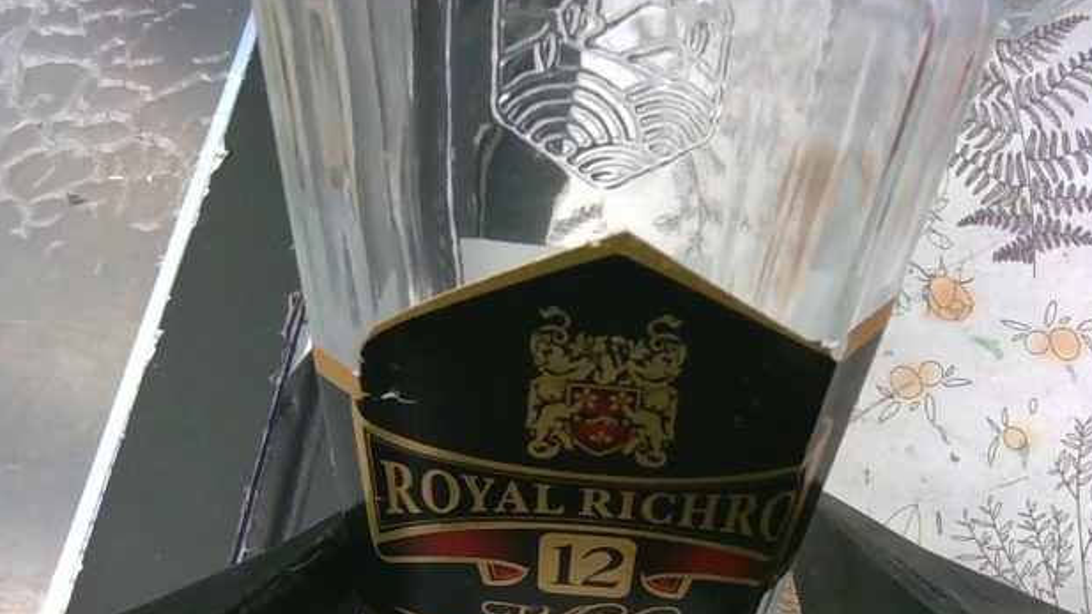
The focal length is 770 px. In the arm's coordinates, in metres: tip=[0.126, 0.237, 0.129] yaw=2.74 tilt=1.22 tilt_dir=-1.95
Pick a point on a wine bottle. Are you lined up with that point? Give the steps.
Wine bottle: at (611, 165)
Spot straight below the gripper: (596, 508)
Gap right in the image ~ 0.008 m
Gap up in the image ~ 0.012 m
Image right, in the arm's axes = (cos(yaw), sin(yaw)) = (cos(2.74), sin(2.74)) = (-0.920, 0.391)
Image up, in the arm's axes = (-sin(yaw), cos(yaw)) = (-0.391, -0.920)
Move = gap right * image right + gap up * image up = 0.008 * (-0.920, 0.391) + 0.012 * (-0.391, -0.920) = (-0.012, -0.008) m
Goal = tip + move = (0.126, 0.237) + (-0.012, -0.008) = (0.114, 0.229) m
Length of the move = sqrt((-0.012)**2 + (-0.008)**2) = 0.014 m
Lined up (within 0.02 m)? 0.014 < 0.02, so yes
